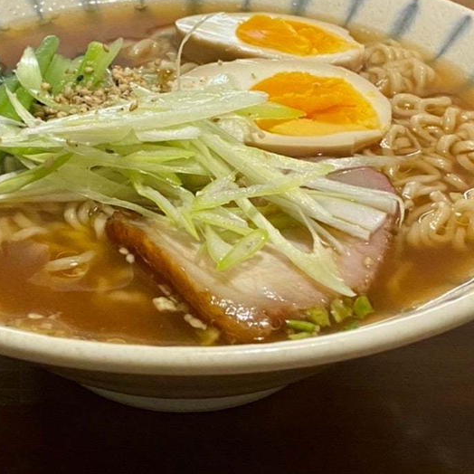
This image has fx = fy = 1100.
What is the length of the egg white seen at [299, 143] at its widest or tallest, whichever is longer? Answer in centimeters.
6.2
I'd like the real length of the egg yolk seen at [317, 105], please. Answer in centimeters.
3.8
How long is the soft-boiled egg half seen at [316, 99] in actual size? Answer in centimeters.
6.2
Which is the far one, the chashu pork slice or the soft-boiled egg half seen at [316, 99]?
soft-boiled egg half
